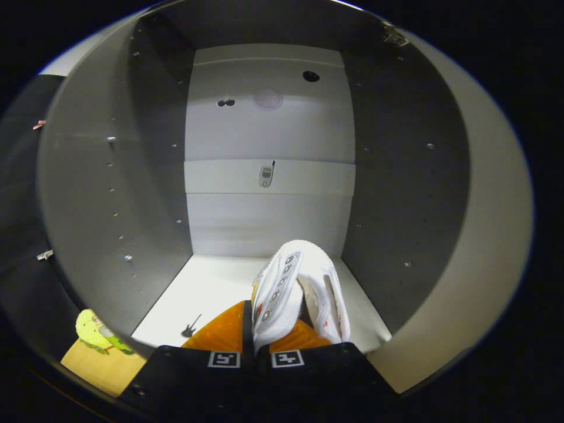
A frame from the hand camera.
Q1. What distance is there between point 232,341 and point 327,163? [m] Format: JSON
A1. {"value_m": 0.359}

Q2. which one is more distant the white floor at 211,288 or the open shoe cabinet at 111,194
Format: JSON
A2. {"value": "white floor"}

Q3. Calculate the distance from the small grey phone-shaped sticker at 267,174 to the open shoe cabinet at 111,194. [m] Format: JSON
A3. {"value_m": 0.270}

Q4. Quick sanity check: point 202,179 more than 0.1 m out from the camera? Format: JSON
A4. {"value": true}

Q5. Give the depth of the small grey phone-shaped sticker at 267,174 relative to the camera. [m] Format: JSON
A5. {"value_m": 0.362}

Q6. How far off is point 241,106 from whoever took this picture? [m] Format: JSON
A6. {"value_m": 0.323}

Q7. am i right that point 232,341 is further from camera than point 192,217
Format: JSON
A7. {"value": false}

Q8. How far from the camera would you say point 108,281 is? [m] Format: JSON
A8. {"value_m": 0.131}

